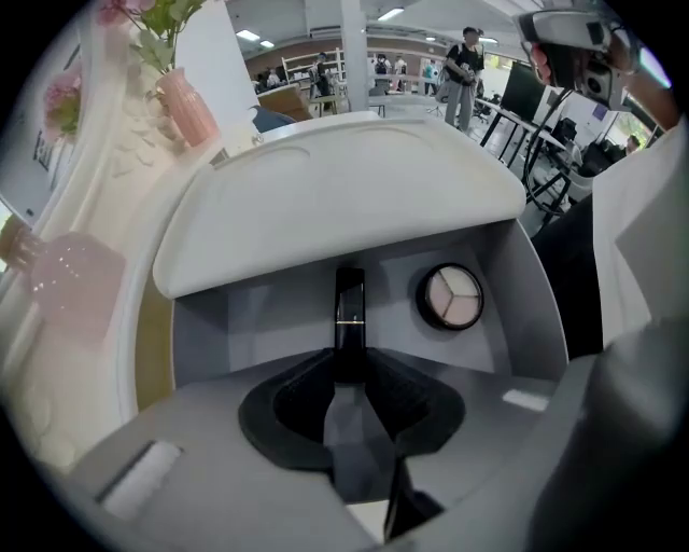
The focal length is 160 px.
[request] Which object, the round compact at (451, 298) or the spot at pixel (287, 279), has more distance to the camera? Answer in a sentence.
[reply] The spot at pixel (287, 279) is the farther one.
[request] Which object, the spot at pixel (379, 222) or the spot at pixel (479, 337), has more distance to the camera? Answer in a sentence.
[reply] The spot at pixel (479, 337) is the farther one.
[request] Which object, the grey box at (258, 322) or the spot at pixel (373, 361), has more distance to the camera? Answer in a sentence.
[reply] The grey box at (258, 322) is the farther one.
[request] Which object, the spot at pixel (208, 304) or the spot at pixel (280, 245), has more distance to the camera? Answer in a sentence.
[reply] The spot at pixel (208, 304) is the farther one.
